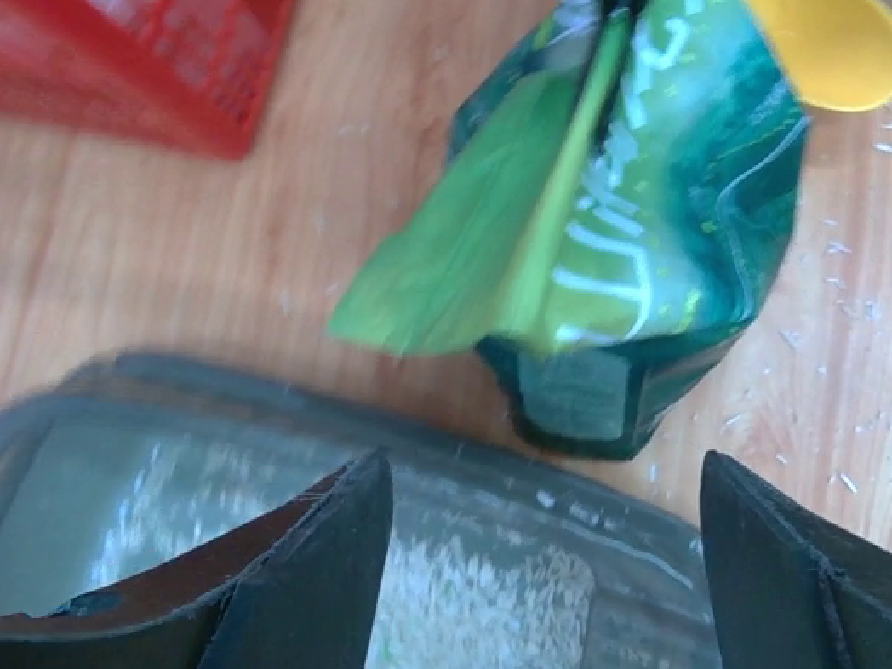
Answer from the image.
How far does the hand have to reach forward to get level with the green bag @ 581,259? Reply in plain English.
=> Close to 9 cm.
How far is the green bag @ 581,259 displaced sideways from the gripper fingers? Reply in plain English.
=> 1 cm right, approximately.
